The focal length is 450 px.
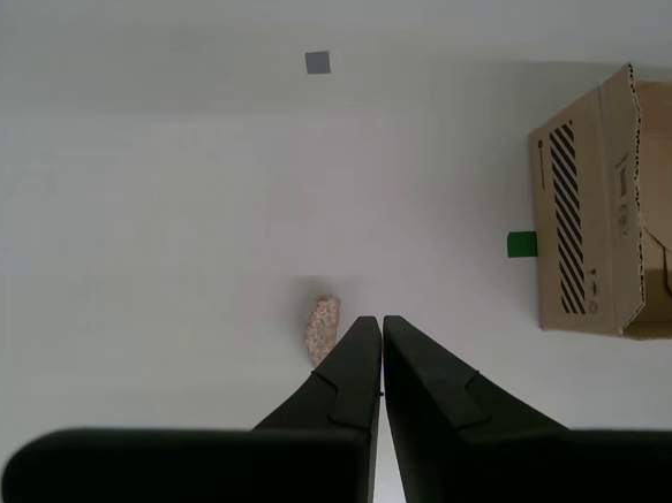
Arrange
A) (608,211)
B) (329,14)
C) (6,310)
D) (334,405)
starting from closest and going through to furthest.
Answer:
(334,405) < (608,211) < (6,310) < (329,14)

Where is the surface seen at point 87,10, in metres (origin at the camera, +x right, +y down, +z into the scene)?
(-0.241, -0.233, 0.437)

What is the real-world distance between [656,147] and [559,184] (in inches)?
5.60

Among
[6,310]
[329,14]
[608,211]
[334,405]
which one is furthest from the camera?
[329,14]

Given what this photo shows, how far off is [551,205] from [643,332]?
13.7cm

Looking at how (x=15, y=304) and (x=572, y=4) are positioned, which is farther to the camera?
(x=572, y=4)

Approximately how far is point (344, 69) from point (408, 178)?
12.6 centimetres

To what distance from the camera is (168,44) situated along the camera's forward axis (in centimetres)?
43.9

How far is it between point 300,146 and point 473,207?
179mm

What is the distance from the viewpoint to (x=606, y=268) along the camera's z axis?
335 mm

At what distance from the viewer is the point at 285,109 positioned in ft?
1.445

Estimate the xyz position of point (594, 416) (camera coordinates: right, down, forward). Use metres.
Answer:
(0.249, 0.159, 0.428)

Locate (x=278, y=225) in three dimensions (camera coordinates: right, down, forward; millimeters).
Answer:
(-54, -25, 428)

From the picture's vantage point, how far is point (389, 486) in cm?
40.9

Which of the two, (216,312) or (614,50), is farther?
(614,50)

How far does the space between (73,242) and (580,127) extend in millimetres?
452

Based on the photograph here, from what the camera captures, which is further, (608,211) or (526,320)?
(526,320)

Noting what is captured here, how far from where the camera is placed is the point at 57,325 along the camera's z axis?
40.3 cm

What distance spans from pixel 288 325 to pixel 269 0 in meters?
0.321

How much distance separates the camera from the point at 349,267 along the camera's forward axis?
0.429 metres

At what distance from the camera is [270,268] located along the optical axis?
1.387ft

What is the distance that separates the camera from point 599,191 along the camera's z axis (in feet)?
1.116

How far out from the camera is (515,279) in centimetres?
43.9
